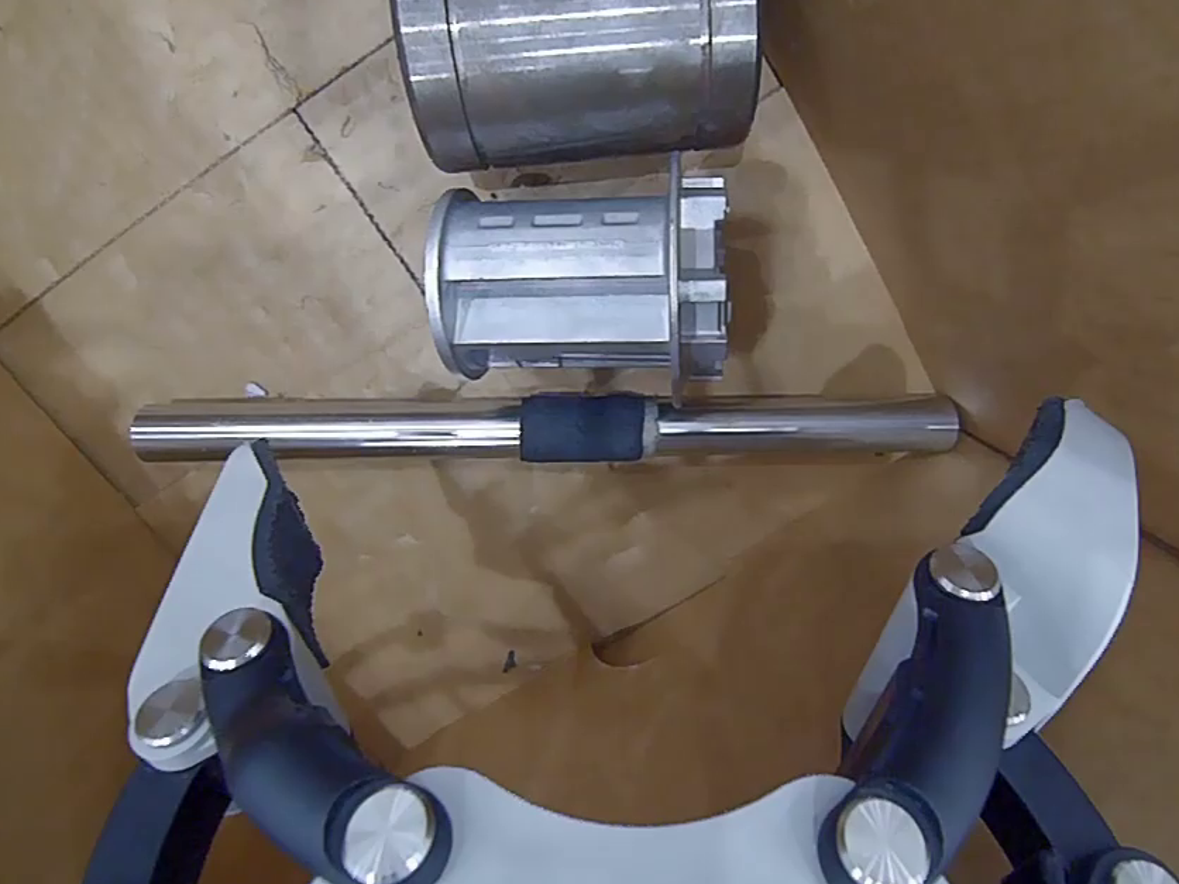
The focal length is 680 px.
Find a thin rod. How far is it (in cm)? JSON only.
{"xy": [361, 432], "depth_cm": 17.6}
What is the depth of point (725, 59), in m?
0.129
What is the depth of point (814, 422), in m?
0.184
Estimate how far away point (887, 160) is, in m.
0.149
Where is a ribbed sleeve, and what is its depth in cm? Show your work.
Position in the image: (563, 291)
Edge pixels: (423, 281), (725, 272)
Size in pixels = √((725 - 423)² + (281 - 272)²) = 302 px
Actual size ≈ 6.1 cm
Distance from the camera = focal length · actual size / size in pixels = 680 · 6.1 / 302 = 13.7 cm
